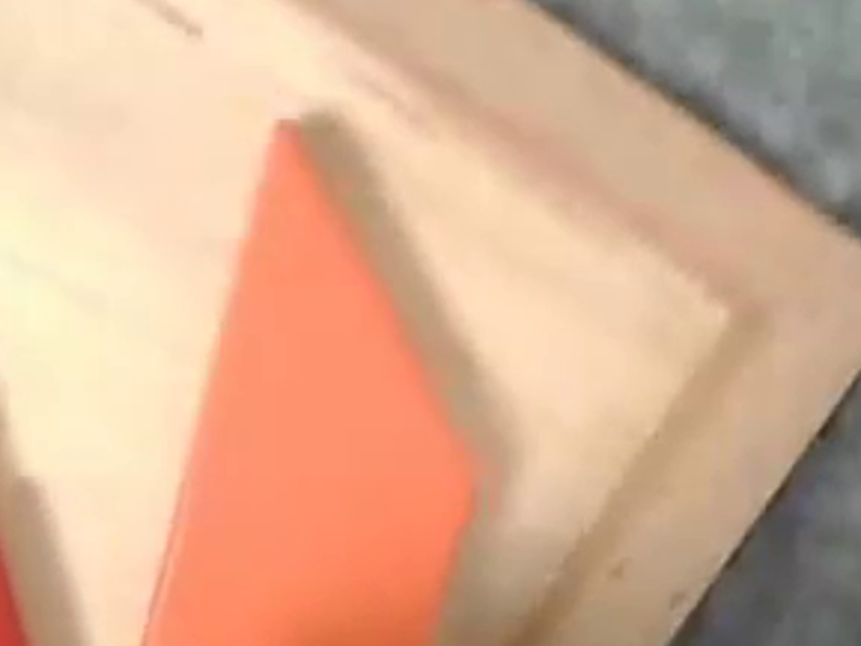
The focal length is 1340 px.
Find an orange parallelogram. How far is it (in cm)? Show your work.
Pixel: (320, 477)
Edges: (202, 415), (476, 486)
Size in the image = √((476 - 202)² + (486 - 415)²) = 283 px
Physical size ≈ 2.6 cm
Depth = focal length · physical size / size in the image = 1340 · 2.6 / 283 = 12.3 cm
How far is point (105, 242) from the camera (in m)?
0.12
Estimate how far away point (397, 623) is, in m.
0.13
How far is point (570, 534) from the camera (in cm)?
12.6
